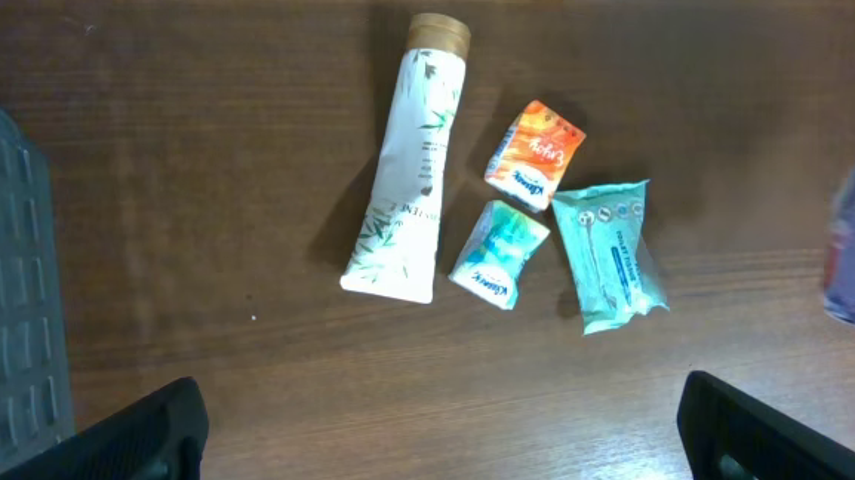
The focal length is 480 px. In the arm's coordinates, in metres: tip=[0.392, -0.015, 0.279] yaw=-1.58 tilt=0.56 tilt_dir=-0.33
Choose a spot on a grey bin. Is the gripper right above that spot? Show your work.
Grey bin: at (21, 396)
Going straight down, the gripper lands at: (372, 302)
Gap right in the image ~ -0.195 m
Gap up in the image ~ -0.047 m
Image right, in the arm's axes = (cos(yaw), sin(yaw)) = (cos(-1.58), sin(-1.58)) = (-0.009, -1.000)
Image up, in the arm's axes = (-sin(yaw), cos(yaw)) = (1.000, -0.009)
Move = gap right * image right + gap up * image up = -0.195 * (-0.009, -1.000) + (-0.047) * (1.000, -0.009) = (-0.045, 0.195) m
New position = tip + move = (0.392, -0.015) + (-0.045, 0.195) = (0.347, 0.180) m
Distance to move = sqrt((-0.045)**2 + 0.195**2) = 0.200 m
Lined up (within 0.02 m)? 0.200 >= 0.02, so no
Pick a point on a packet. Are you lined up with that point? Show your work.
Packet: at (508, 236)
Going straight down, the gripper lands at: (372, 302)
Gap right in the image ~ 0.100 m
Gap up in the image ~ 0.052 m
Image right, in the arm's axes = (cos(yaw), sin(yaw)) = (cos(-1.58), sin(-1.58)) = (-0.009, -1.000)
Image up, in the arm's axes = (-sin(yaw), cos(yaw)) = (1.000, -0.009)
Move = gap right * image right + gap up * image up = 0.100 * (-0.009, -1.000) + 0.052 * (1.000, -0.009) = (0.051, -0.100) m
New position = tip + move = (0.392, -0.015) + (0.051, -0.100) = (0.443, -0.115) m
Distance to move = sqrt(0.051**2 + (-0.100)**2) = 0.112 m
Lined up (within 0.02 m)? 0.112 >= 0.02, so no
